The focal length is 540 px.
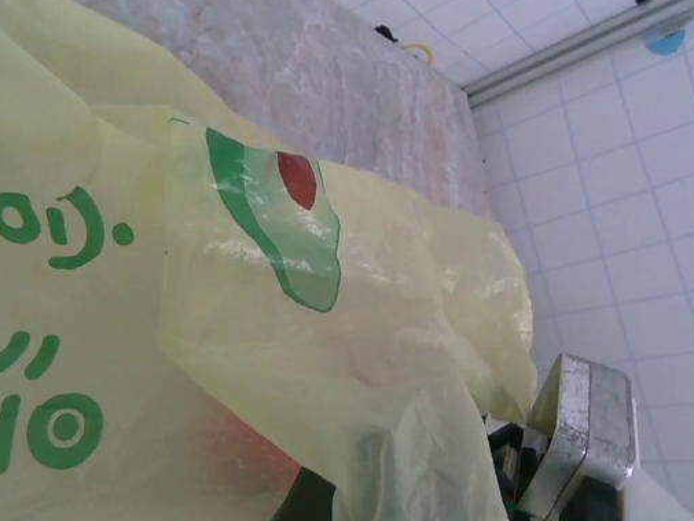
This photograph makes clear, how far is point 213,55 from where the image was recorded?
38.3 cm

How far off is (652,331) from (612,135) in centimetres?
27.4

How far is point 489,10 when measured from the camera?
65.9 cm

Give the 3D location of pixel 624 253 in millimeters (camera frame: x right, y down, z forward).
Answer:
(379, -9, 730)

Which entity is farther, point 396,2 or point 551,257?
point 551,257

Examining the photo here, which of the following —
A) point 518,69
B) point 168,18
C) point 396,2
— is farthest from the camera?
point 518,69

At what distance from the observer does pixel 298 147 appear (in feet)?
1.436

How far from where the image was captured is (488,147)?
0.849m

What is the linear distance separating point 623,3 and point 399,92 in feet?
1.133

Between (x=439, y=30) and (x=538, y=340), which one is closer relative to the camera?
(x=439, y=30)

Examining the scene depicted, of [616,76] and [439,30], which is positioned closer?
[439,30]

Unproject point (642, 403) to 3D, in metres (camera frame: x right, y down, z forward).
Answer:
(0.392, 0.189, 0.712)

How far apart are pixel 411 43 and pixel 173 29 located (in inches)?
16.40

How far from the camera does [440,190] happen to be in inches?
25.28

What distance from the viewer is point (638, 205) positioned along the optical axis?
724 mm

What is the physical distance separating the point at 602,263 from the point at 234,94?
0.578 m

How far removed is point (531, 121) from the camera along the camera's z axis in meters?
0.813

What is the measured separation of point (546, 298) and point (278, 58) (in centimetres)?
53.5

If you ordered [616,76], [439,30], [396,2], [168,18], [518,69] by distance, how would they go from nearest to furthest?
[168,18], [396,2], [439,30], [616,76], [518,69]

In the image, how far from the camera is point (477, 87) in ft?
2.753

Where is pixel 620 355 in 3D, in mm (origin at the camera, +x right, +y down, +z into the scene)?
(371, 128, 727)

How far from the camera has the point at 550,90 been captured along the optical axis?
79.7cm

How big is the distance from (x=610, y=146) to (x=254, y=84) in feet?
1.817
